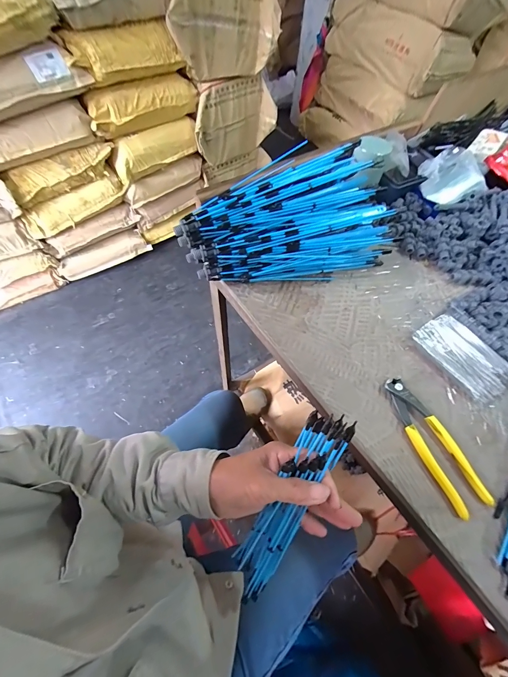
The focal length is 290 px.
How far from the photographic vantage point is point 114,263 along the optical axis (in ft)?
4.581

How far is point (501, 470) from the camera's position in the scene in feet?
1.151

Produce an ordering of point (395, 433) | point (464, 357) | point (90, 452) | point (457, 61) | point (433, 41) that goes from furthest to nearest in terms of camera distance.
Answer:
point (457, 61) → point (433, 41) → point (464, 357) → point (395, 433) → point (90, 452)

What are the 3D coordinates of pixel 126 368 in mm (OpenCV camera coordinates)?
(-519, 123, 1191)

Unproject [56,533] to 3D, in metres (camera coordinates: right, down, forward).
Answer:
(-0.154, 0.153, 0.229)

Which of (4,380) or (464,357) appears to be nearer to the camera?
(464,357)

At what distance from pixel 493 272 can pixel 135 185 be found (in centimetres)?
130.5

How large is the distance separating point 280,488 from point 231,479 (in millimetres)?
45

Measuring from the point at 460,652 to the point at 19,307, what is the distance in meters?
1.824

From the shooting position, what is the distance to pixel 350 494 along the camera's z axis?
839mm

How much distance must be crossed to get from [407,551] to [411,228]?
0.874 metres

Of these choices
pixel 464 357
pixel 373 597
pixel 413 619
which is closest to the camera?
pixel 464 357

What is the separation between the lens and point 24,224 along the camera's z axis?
1.111 m

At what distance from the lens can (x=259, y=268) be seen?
1.500 ft

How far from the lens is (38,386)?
45.39 inches

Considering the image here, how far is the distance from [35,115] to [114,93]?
0.990ft

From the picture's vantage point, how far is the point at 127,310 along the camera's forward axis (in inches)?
52.91

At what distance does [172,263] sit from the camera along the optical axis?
1.513 m

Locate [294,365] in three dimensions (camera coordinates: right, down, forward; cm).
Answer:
(5.7, 3.8, 41.7)

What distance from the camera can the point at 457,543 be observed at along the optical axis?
1.018 feet

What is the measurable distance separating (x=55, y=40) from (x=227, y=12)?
1.842 feet

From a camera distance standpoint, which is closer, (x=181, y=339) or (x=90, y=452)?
(x=90, y=452)

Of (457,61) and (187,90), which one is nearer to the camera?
(187,90)
